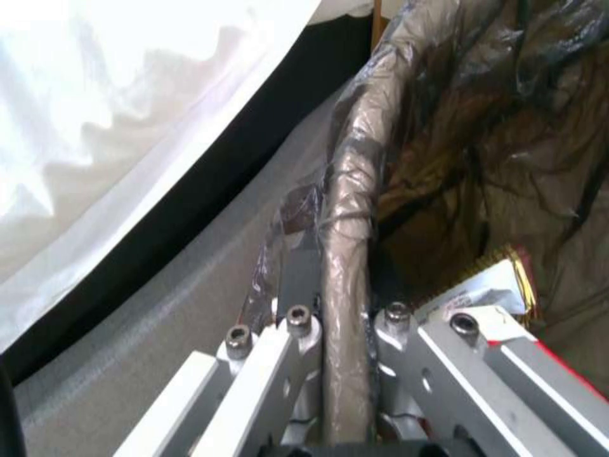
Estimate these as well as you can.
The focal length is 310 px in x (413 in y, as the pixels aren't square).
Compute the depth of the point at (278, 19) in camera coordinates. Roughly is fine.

11 in

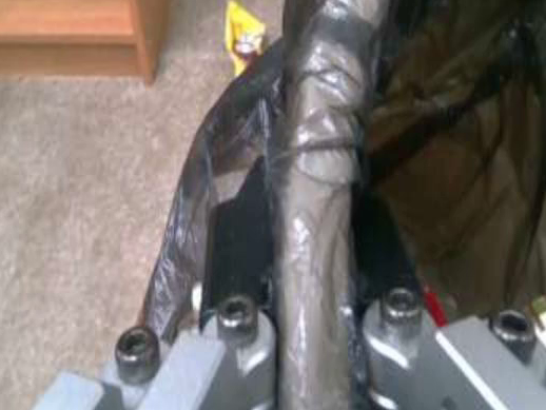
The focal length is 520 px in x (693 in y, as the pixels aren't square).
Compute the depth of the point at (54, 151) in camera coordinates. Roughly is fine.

27 in

